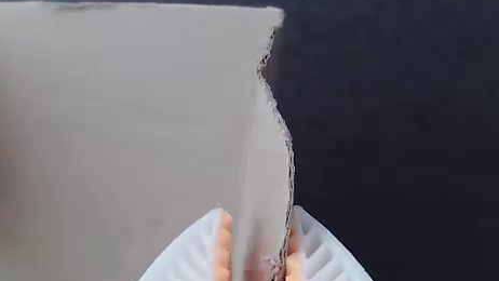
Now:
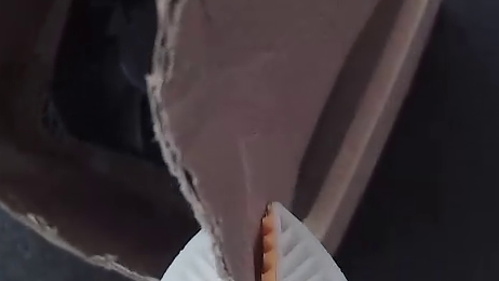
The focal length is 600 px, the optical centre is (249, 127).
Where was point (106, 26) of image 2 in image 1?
out of view
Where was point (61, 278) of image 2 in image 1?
out of view
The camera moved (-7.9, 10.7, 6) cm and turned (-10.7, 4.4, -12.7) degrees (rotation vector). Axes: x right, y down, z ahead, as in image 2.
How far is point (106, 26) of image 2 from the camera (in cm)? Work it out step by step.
Same point in image 1: out of view, so can't triangulate
Estimated depth ≈ 23.8 cm
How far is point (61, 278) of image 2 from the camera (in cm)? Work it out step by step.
Same point in image 1: out of view, so can't triangulate
Estimated depth ≈ 25.7 cm
